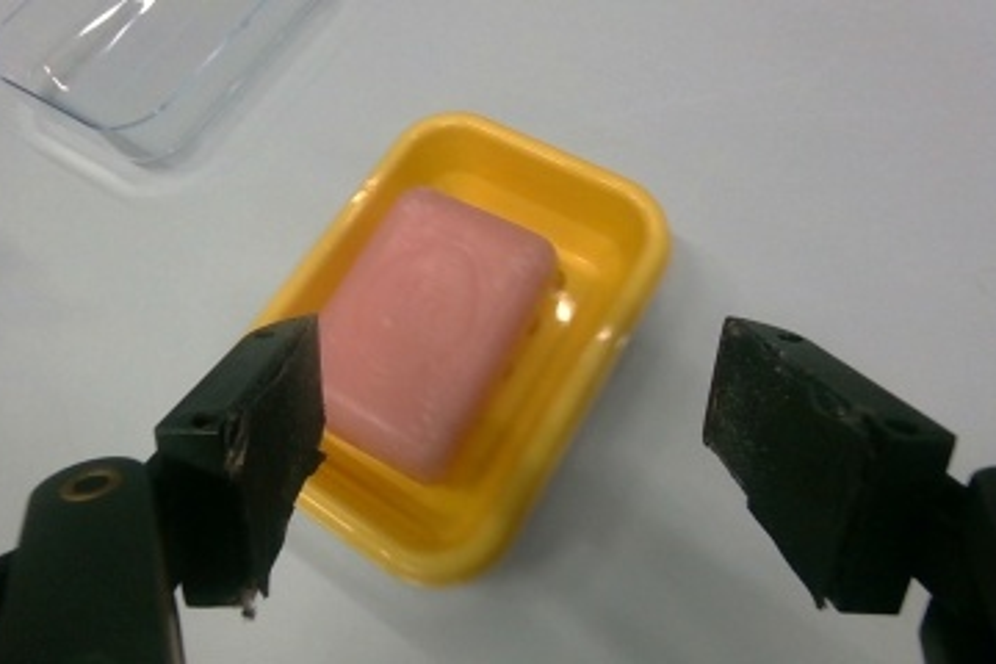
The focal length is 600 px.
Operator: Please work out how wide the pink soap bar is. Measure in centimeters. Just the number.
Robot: 5
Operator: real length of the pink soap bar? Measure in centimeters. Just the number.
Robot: 7
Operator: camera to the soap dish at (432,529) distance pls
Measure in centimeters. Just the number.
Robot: 17
